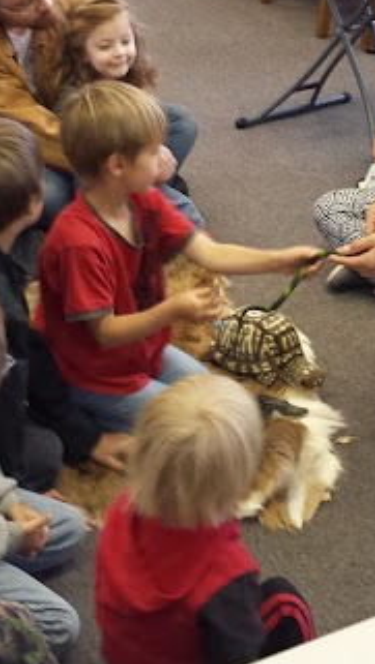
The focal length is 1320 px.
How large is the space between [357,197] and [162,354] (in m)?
0.88

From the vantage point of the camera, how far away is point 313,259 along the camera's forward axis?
7.50 feet

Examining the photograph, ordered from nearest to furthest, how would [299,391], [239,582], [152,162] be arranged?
[239,582] → [152,162] → [299,391]

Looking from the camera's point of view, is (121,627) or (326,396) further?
(326,396)

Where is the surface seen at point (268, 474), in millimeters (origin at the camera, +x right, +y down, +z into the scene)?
(147, 256, 2434)

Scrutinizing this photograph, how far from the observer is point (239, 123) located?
400 centimetres

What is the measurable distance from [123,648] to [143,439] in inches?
12.1

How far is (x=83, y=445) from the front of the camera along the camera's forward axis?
96.2 inches

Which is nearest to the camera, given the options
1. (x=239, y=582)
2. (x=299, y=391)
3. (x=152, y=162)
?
(x=239, y=582)

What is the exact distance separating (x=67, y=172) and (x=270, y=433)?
2.81 feet

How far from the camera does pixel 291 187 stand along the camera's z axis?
3.63 meters

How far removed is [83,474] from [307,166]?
5.19 ft

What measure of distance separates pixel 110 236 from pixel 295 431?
1.77 ft

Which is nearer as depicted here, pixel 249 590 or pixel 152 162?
pixel 249 590

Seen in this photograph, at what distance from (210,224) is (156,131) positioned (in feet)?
3.88

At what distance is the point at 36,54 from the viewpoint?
9.92 feet

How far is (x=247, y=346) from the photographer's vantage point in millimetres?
2722

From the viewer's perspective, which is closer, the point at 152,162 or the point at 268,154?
the point at 152,162

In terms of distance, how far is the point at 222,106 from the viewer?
416 cm

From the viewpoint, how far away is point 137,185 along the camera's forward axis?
89.1 inches

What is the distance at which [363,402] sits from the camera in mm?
2748

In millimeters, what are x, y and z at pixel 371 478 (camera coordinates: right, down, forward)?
(347, 275, 2524)

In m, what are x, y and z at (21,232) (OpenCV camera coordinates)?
(-0.30, -0.18, 2.40)
